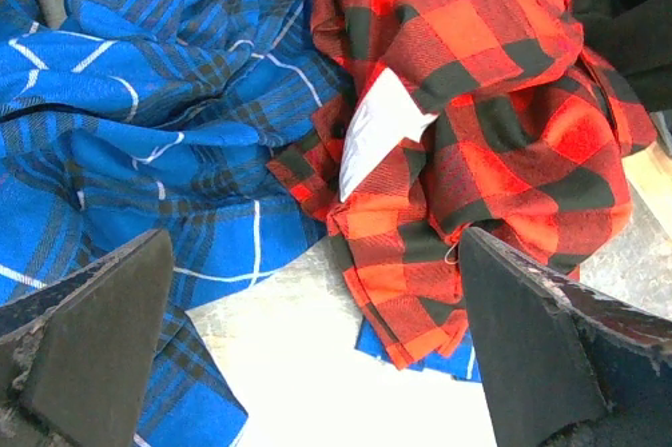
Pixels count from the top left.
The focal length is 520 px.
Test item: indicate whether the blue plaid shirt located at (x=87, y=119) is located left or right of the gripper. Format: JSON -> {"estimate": "left"}
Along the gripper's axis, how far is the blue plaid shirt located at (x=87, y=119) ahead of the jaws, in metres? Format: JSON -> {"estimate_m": 0.08}
